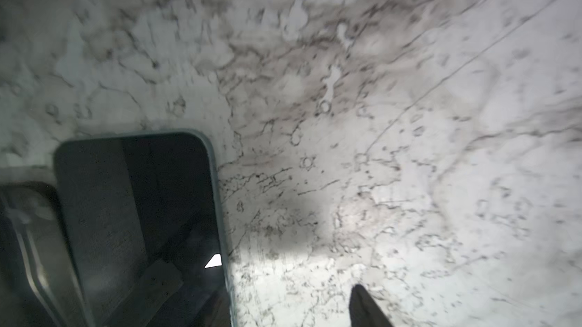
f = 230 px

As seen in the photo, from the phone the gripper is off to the right.
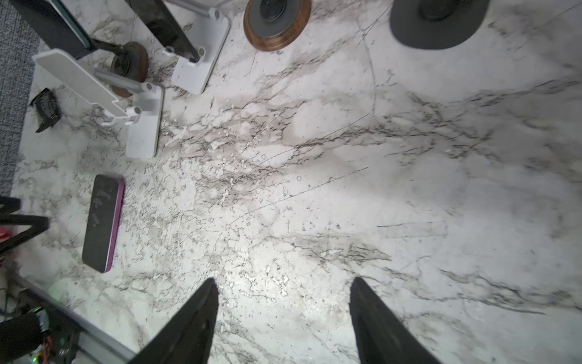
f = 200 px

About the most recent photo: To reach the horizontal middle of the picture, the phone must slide right.
